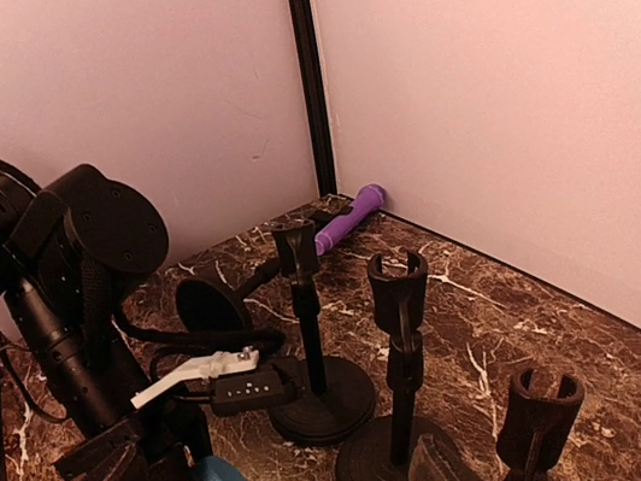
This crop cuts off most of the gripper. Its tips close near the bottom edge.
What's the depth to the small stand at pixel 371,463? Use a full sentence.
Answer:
The distance from the camera to the small stand at pixel 371,463 is 12.7 in.
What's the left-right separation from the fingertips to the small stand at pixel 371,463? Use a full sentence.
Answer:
In the left-right direction, the small stand at pixel 371,463 is displaced from the claw by 3.1 in to the right.
